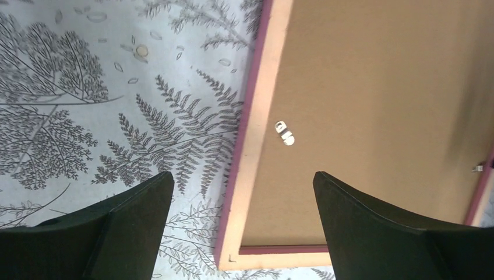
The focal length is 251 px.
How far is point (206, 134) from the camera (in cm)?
19.8
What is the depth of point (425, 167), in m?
0.278
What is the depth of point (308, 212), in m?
0.242
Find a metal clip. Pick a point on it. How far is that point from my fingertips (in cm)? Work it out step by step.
Where the fingertips would meet: pixel (244, 174), depth: about 14.9 cm
Metal clip: pixel (285, 133), depth: about 21.1 cm
Forward = object depth - fingertip depth = 21.1 - 14.9 = 6.2 cm
Right of the fingertips: about 3.3 cm
Down from the fingertips: about -2.7 cm
Total distance = sqrt(forward^2 + right^2 + down^2) = sqrt(6.2^2 + 3.3^2 + (-2.7)^2) = 7.5 cm
